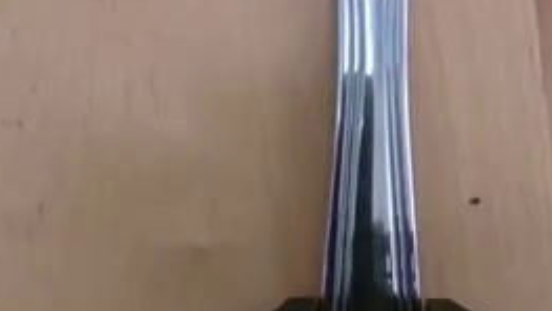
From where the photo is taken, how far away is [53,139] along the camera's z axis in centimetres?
11.3

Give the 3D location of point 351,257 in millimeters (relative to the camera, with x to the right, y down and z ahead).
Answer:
(12, 16, 105)

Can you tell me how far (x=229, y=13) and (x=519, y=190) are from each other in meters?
0.056

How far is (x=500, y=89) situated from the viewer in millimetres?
111

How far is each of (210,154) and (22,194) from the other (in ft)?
0.104

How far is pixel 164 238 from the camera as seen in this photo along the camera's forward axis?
0.113m

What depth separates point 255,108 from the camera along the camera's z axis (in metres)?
0.112

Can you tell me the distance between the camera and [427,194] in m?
0.112

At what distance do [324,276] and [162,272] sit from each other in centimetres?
2.7

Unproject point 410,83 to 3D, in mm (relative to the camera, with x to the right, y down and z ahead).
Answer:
(22, -12, 111)

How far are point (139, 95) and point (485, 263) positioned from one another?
64 millimetres

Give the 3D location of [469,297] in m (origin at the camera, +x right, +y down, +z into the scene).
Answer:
(0.033, 0.024, 0.112)

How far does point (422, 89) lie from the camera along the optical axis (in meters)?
0.112

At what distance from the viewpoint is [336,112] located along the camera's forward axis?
0.109 m

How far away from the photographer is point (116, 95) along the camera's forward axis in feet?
0.370

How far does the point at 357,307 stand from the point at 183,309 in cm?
3.0

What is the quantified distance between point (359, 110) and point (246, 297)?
0.036m

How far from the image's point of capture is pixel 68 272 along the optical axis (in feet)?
0.373
